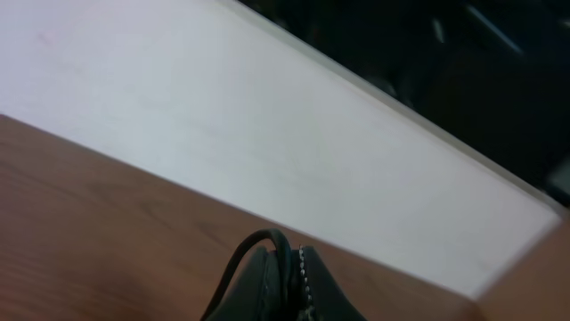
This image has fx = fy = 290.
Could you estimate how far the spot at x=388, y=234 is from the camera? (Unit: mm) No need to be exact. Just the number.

746

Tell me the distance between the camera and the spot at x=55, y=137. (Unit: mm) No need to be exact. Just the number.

539

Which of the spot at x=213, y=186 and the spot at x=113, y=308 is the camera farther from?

spot at x=213, y=186

